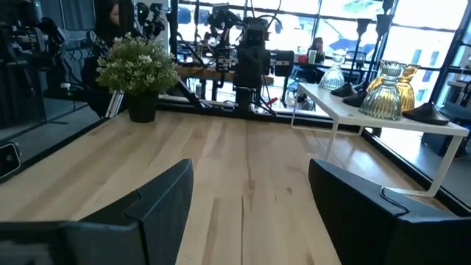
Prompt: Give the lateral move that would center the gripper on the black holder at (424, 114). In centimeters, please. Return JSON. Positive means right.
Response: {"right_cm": 31.6}

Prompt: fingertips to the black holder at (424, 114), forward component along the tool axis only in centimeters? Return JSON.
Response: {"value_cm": 29.7}

